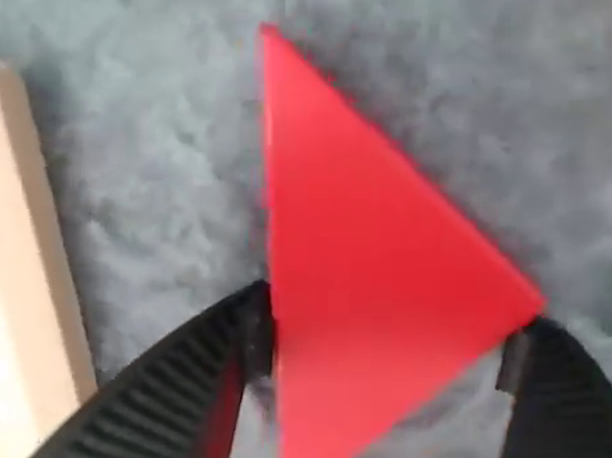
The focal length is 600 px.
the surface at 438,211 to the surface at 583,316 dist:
4 cm
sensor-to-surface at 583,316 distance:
11 cm
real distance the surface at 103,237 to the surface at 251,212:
3 cm
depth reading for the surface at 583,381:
10 cm
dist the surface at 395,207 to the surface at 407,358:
3 cm
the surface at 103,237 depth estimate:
11 cm
